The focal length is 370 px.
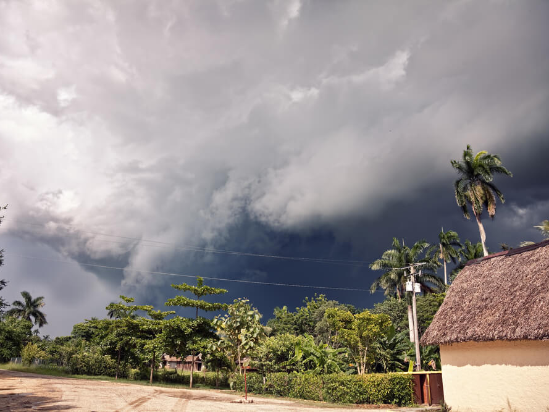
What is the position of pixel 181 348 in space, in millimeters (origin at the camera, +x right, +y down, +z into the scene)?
(-8493, 13024, 33431)

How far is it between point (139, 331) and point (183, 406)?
21.0m

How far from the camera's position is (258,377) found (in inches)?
1112

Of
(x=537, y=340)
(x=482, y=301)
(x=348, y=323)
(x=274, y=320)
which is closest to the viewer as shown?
(x=537, y=340)

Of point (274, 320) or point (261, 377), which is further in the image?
point (274, 320)

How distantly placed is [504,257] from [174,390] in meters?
25.2

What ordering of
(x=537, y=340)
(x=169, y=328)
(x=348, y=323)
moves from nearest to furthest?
(x=537, y=340) → (x=348, y=323) → (x=169, y=328)

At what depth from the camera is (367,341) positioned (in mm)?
24609

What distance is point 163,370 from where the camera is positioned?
38997 millimetres

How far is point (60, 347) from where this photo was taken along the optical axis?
46.7 meters

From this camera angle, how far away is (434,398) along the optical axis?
20.2 m

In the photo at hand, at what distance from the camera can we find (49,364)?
4957 cm

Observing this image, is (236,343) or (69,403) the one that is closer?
(69,403)

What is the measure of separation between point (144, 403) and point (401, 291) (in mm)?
34673

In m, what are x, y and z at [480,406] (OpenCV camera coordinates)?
(8.19, 7.97, 14.58)

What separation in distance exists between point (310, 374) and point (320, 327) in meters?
31.0

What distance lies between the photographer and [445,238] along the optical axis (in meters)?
40.1

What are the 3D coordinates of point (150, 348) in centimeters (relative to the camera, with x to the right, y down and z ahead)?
(-1110, 1276, 3260)

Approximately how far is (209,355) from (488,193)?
29.1m

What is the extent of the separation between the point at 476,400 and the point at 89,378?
34.8 metres

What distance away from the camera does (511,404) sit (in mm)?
13503

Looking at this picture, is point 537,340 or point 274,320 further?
point 274,320

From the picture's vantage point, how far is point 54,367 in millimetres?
44473
